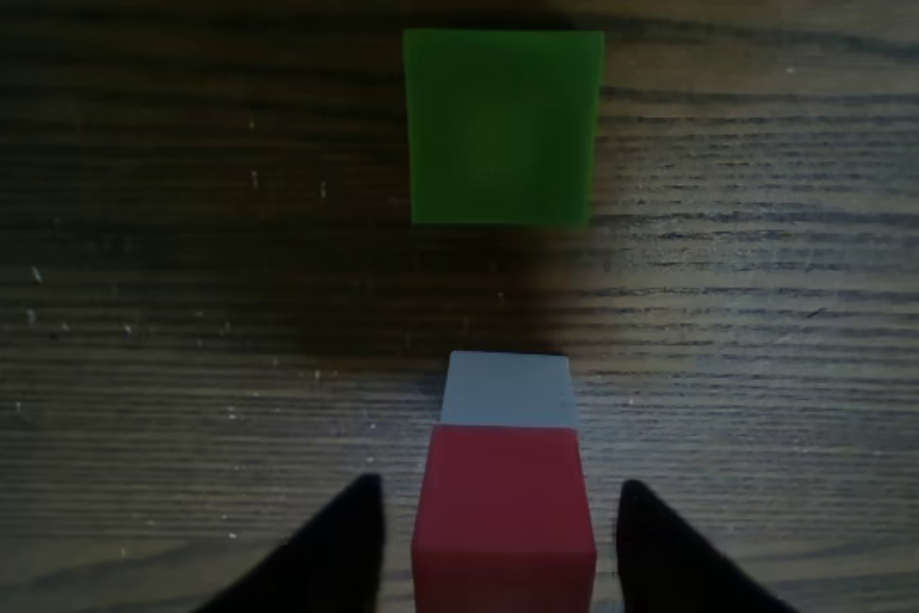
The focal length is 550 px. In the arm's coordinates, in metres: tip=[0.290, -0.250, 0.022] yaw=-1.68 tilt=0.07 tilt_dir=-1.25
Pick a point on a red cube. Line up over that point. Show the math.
Red cube: at (504, 521)
Where the gripper would land: (494, 400)
Error right in the picture ≈ 0.002 m
Error up in the picture ≈ 0.012 m, ignoring height (the point only appears below the landing spot because of the viewpoint)
Picture right, in the arm's axes = (cos(yaw), sin(yaw)) = (cos(-1.68), sin(-1.68)) = (-0.109, -0.994)
Picture up, in the arm's axes = (-sin(yaw), cos(yaw)) = (0.994, -0.109)
Move = error right · picture right + error up · picture up = 0.002 · (-0.109, -0.994) + 0.012 · (0.994, -0.109) = (0.012, -0.003) m
Goal = tip + move = (0.290, -0.250) + (0.012, -0.003) = (0.302, -0.253) m
Length of the move = √(0.012² + (-0.003)²) = 0.012 m
Lined up already (within 0.02 m)? 0.012 < 0.02, so yes
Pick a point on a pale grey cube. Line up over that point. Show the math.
Pale grey cube: at (508, 390)
Where the gripper would land: (494, 400)
Error right in the picture ≈ 0.003 m
Error up in the picture ≈ 0.012 m
Picture right, in the arm's axes = (cos(yaw), sin(yaw)) = (cos(-1.68), sin(-1.68)) = (-0.109, -0.994)
Picture up, in the arm's axes = (-sin(yaw), cos(yaw)) = (0.994, -0.109)
Move = error right · picture right + error up · picture up = 0.003 · (-0.109, -0.994) + 0.012 · (0.994, -0.109) = (0.012, -0.004) m
Goal = tip + move = (0.290, -0.250) + (0.012, -0.004) = (0.302, -0.254) m
Length of the move = √(0.012² + (-0.004)²) = 0.013 m
Lined up already (within 0.02 m)? 0.013 < 0.02, so yes
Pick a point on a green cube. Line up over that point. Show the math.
Green cube: at (502, 125)
Where the gripper would land: (494, 400)
Error right in the picture ≈ 0.002 m
Error up in the picture ≈ 0.064 m
Picture right, in the arm's axes = (cos(yaw), sin(yaw)) = (cos(-1.68), sin(-1.68)) = (-0.109, -0.994)
Picture up, in the arm's axes = (-sin(yaw), cos(yaw)) = (0.994, -0.109)
Move = error right · picture right + error up · picture up = 0.002 · (-0.109, -0.994) + 0.064 · (0.994, -0.109) = (0.063, -0.009) m
Goal = tip + move = (0.290, -0.250) + (0.063, -0.009) = (0.353, -0.259) m
Length of the move = √(0.063² + (-0.009)²) = 0.064 m
Lined up already (within 0.02 m)? 0.064 ≥ 0.02, so no
